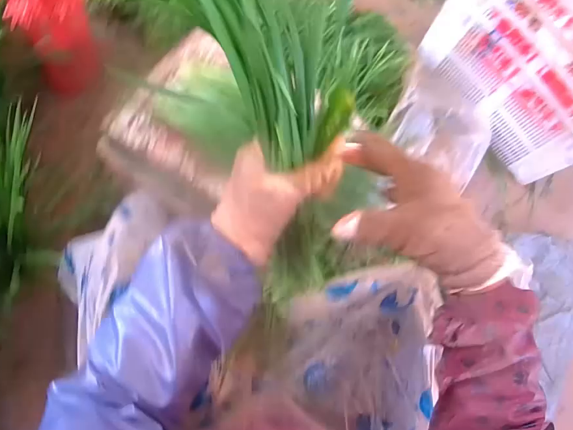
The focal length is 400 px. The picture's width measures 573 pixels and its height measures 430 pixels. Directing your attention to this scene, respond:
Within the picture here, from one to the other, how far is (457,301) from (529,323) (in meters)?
0.065

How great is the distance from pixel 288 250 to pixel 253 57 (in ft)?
0.672

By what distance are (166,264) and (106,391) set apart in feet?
0.370

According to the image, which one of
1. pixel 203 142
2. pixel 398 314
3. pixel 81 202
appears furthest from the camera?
pixel 81 202

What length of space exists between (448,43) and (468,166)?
14.88 inches

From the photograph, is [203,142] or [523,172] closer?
[203,142]

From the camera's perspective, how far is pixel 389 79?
1.059 m

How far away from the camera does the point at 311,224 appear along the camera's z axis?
377mm

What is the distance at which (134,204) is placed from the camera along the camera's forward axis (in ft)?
1.923

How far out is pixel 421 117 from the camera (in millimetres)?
1053

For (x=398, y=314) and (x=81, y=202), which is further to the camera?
(x=81, y=202)

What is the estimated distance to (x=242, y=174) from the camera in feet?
1.042

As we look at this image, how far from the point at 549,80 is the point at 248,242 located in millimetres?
995

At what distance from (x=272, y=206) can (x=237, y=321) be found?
0.097 meters

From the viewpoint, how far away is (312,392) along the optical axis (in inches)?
18.74

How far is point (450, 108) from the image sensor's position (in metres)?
1.096

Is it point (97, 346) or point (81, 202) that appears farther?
point (81, 202)

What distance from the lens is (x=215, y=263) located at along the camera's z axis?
0.988 feet

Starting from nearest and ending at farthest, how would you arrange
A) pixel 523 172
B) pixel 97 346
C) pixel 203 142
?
pixel 97 346 → pixel 203 142 → pixel 523 172

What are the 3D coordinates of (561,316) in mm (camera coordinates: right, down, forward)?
(926, 333, 1073)

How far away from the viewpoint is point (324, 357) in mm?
499

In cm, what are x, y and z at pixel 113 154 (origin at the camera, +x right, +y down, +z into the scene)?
(-32.3, -11.4, 69.6)

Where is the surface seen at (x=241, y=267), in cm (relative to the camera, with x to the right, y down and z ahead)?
(-3.5, 4.1, 31.0)
